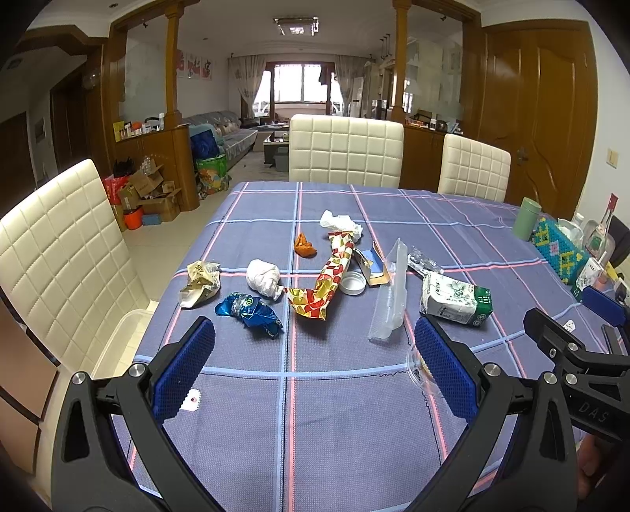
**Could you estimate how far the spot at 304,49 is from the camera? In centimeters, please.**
~417.1 centimeters.

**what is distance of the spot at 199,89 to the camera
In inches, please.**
~133.9 inches.

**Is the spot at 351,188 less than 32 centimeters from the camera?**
No.

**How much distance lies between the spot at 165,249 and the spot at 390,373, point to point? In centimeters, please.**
~195.5 centimeters.

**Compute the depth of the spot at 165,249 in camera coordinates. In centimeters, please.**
~170.3 centimeters.

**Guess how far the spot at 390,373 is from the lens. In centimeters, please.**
~24.0 centimeters.

